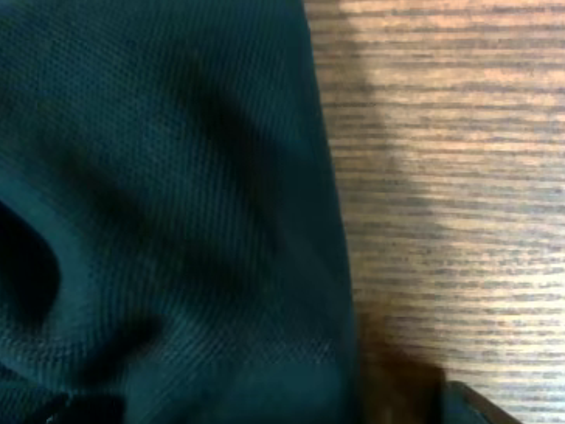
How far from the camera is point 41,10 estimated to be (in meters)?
0.093

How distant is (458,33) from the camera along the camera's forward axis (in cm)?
9.2

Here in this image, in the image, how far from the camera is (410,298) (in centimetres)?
9.7

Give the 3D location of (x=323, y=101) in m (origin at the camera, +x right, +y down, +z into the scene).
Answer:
(0.008, -0.021, 0.097)

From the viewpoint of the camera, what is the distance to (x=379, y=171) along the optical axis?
9.6 centimetres

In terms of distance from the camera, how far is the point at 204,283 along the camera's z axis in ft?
0.287

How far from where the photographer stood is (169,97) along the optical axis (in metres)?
0.089

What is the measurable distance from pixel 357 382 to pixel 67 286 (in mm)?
56

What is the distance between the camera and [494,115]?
0.092 meters

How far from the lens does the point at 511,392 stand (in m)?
0.095

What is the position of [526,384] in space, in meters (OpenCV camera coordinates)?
(0.046, 0.033, 0.094)

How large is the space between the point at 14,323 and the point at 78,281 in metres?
0.015

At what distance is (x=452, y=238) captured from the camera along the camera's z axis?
0.095 meters

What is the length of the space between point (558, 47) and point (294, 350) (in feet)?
0.233

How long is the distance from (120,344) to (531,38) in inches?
3.58

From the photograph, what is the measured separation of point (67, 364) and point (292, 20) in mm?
73

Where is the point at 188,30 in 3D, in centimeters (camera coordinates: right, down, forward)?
(-1.7, -3.3, 9.1)

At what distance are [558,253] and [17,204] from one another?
0.100 meters
